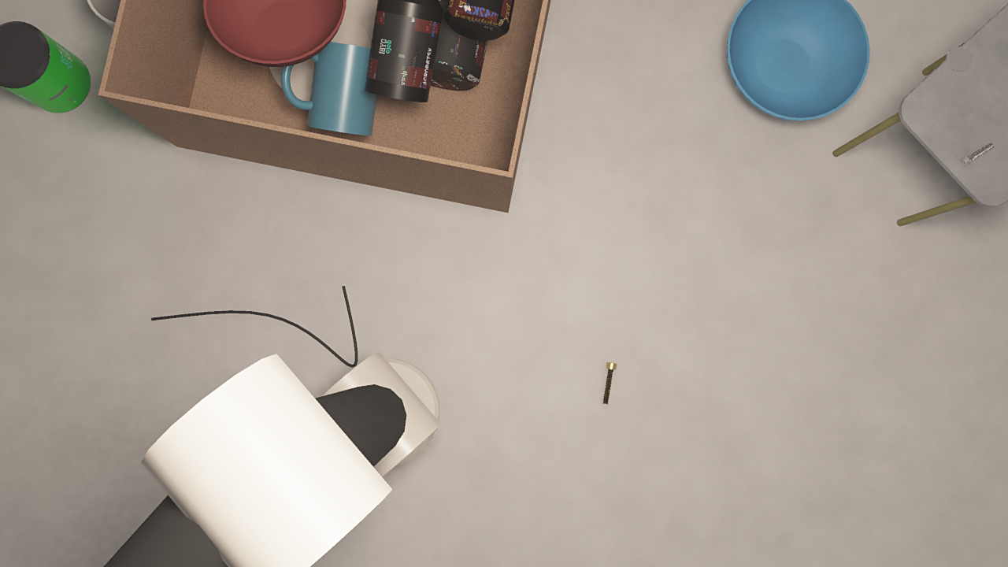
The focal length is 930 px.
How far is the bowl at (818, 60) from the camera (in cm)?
103.6
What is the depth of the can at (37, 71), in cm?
103.0
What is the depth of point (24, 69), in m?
0.989
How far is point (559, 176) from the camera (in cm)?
110.0
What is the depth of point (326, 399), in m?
0.660
